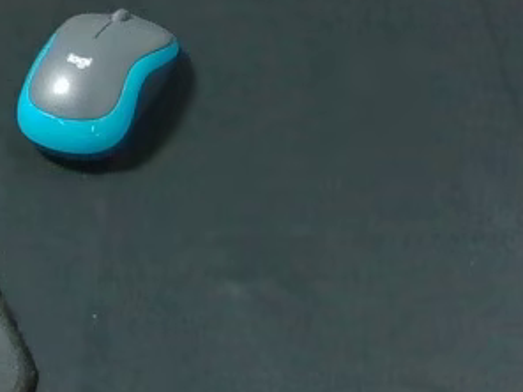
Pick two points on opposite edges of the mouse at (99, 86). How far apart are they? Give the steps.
Actual size ≈ 5.6 cm
Edge pixels: (43, 49), (140, 114)
Size in the image = sqrt((140 - 43)^2 + (114 - 49)^2) = 117 px
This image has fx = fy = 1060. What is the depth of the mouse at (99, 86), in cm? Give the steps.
Depth = focal length * actual size / size in the image = 1060 * 5.6 / 117 = 50.7 cm
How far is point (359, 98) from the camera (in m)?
0.532
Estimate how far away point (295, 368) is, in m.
0.429
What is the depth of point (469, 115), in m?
0.522
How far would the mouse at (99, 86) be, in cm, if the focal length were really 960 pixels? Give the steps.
Depth = focal length * actual size / size in the image = 960 * 5.6 / 117 = 45.9 cm
